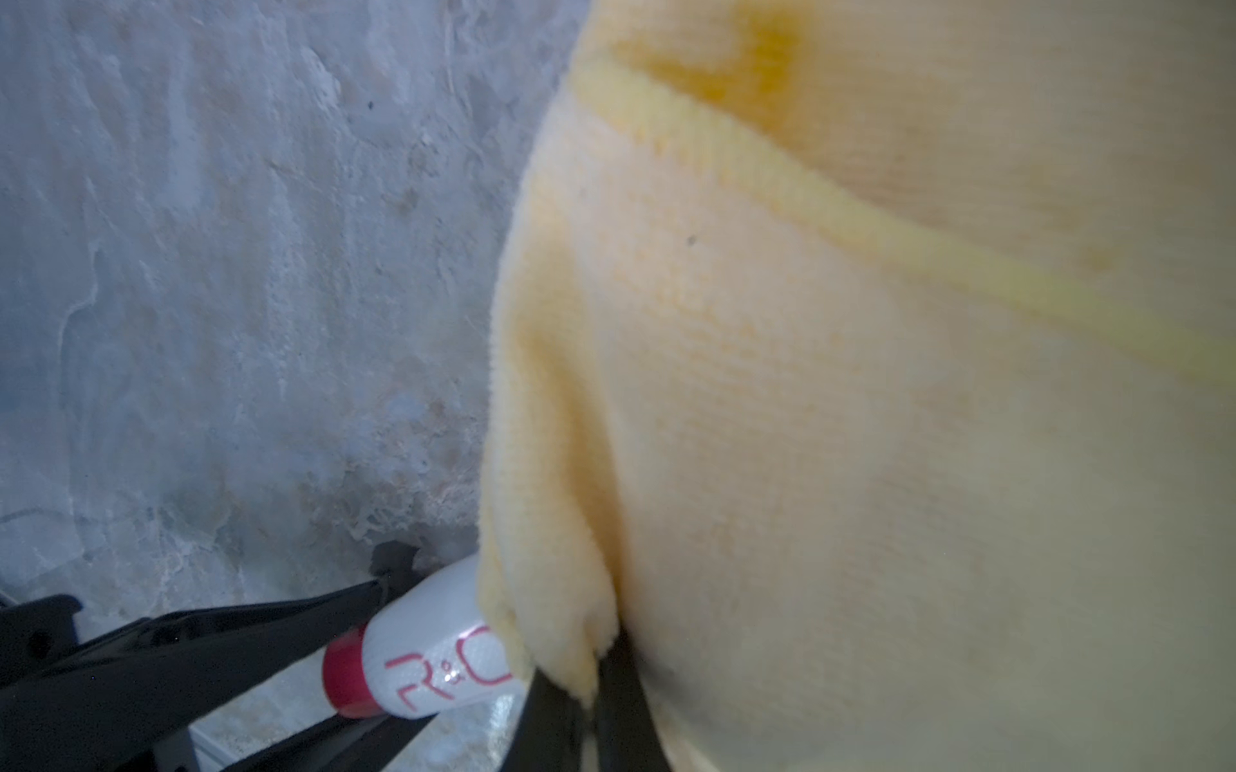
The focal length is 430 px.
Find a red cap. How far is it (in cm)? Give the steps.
Location: (345, 684)
Edges: (339, 637), (358, 718)
Span in pixels = √((358 − 339)² + (718 − 637)²) = 83 px
Actual span ≈ 2.2 cm
Distance = focal length × actual span / span in pixels = 430 × 2.2 / 83 = 11.4 cm
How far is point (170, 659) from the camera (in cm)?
9.4
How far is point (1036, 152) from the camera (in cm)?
6.2
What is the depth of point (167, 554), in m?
0.192
